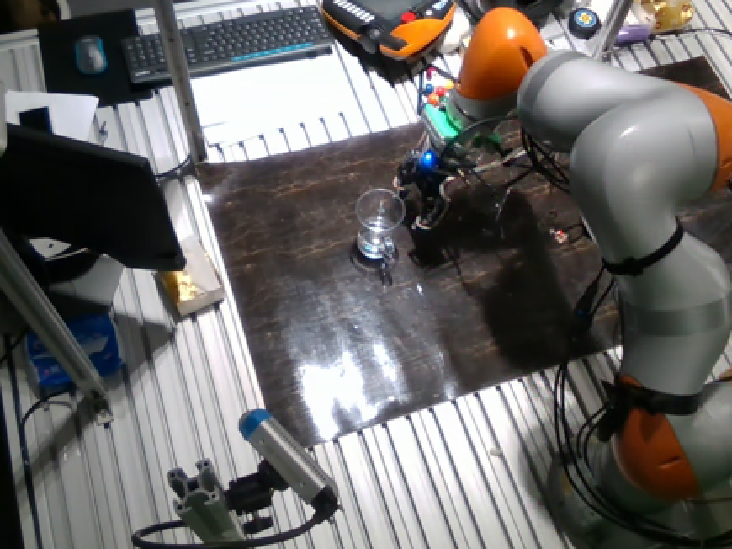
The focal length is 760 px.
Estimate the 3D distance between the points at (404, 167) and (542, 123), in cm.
44.9
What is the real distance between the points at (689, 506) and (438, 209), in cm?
65.2
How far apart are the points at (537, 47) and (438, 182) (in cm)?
30.6
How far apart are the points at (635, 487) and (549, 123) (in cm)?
48.7
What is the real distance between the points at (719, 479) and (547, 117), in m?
0.513
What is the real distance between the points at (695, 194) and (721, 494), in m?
0.382
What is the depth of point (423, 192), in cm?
139.7
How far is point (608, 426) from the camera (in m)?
1.000
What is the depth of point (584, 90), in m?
0.998
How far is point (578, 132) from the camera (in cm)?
101.7
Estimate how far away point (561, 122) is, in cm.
101.8
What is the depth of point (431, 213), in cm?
138.7
